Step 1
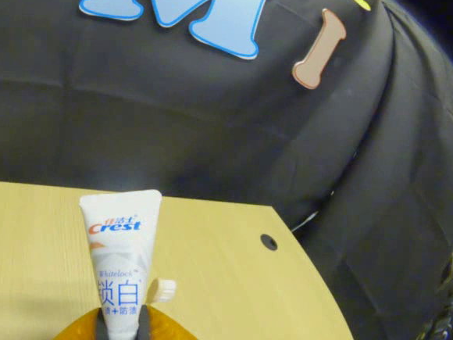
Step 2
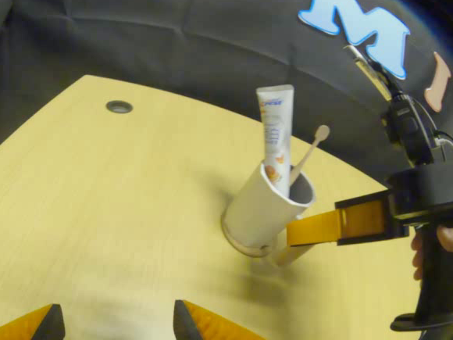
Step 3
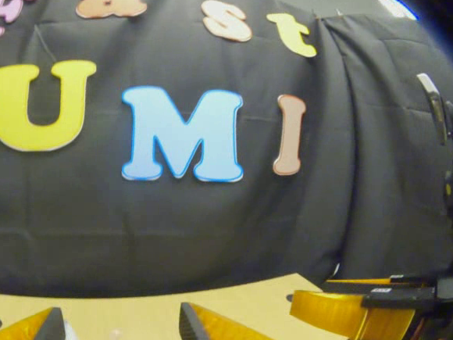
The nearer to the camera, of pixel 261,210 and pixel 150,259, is pixel 150,259.
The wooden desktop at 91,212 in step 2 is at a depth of 11 inches.
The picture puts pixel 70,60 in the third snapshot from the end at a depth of 16 inches.
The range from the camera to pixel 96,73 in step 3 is 21 inches.
